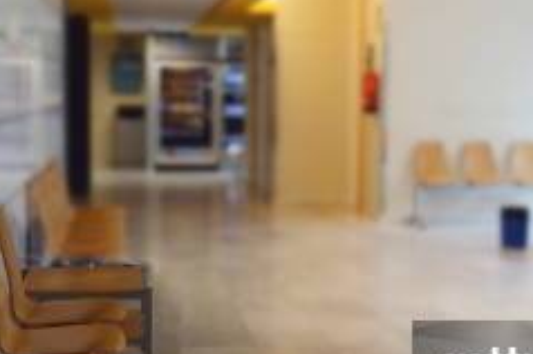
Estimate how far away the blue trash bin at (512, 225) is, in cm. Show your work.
Edges: (514, 205), (514, 250)
Physical span: about 42.7 cm
Apparent span = 250 - 205 = 45 px
Focal length: about 1110 px
Distance from the camera = focal length * physical span / apparent span = 1110 * 42.7 / 45 = 1053.3 cm
